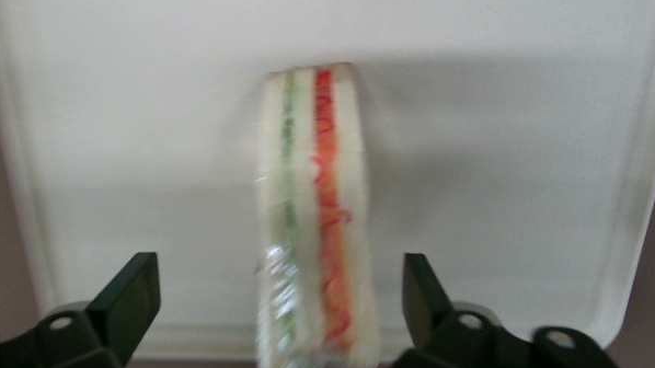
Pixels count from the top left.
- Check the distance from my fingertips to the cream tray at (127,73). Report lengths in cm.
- Approximately 14.8 centimeters
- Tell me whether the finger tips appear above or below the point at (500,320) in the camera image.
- Above
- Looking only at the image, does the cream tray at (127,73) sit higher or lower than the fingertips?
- Higher
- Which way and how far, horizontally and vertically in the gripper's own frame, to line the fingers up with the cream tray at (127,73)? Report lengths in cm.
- Left 9.5 centimeters / up 6.7 centimeters
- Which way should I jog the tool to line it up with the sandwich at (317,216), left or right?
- Right
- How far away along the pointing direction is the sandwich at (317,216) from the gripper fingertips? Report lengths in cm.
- Approximately 1.9 centimeters
